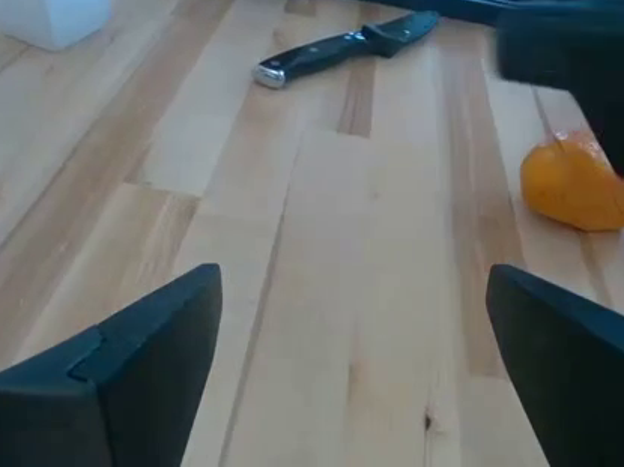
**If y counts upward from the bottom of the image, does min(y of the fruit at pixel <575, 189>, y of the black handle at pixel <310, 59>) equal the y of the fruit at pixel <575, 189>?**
Yes.

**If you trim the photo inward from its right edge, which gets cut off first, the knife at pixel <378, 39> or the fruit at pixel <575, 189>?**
The fruit.

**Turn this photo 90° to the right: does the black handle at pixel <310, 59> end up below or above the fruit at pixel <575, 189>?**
Above.

